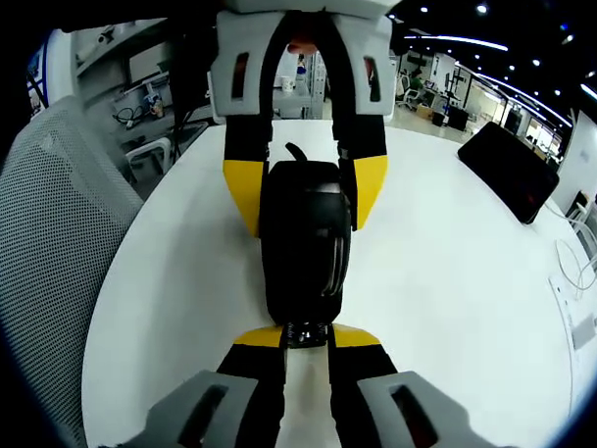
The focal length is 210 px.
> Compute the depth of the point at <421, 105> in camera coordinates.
324 centimeters
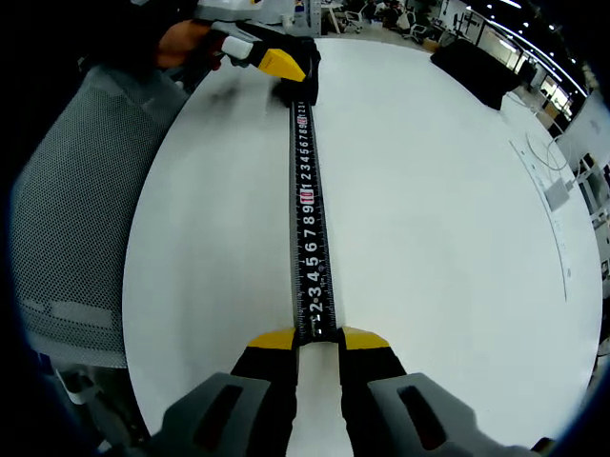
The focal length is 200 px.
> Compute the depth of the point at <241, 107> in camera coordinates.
22 centimeters
